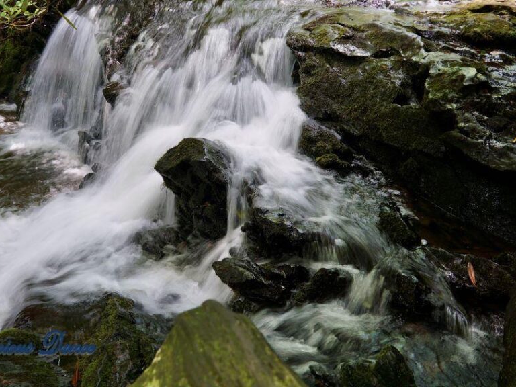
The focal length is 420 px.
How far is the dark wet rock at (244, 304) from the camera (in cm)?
389.1
